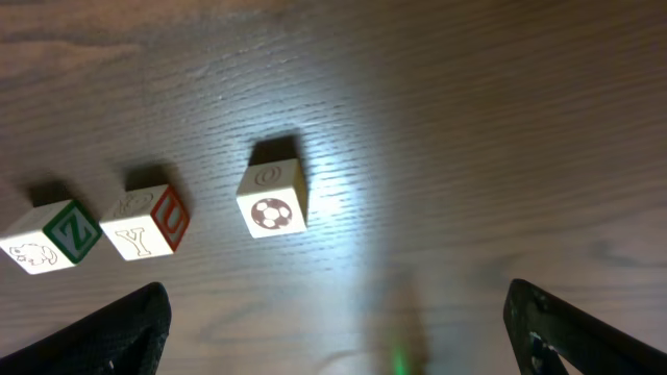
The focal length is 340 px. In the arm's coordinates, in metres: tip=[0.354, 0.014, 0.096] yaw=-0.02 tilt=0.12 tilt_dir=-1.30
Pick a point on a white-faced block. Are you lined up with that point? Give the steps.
White-faced block: at (272, 194)
Spot straight below the gripper: (325, 148)
Error right in the image ≈ -0.026 m
Error up in the image ≈ -0.011 m
Image right, in the arm's axes = (cos(yaw), sin(yaw)) = (cos(-0.02), sin(-0.02)) = (1.000, -0.020)
Image up, in the arm's axes = (-sin(yaw), cos(yaw)) = (0.020, 1.000)
Move = error right × image right + error up × image up = -0.026 × (1.000, -0.020) + (-0.011) × (0.020, 1.000) = (-0.026, -0.010) m
Target = tip + move = (0.354, 0.014) + (-0.026, -0.010) = (0.328, 0.004) m
Distance to move = √((-0.026)² + (-0.010)²) = 0.028 m
Lined up (within 0.02 m)? 0.028 ≥ 0.02, so no
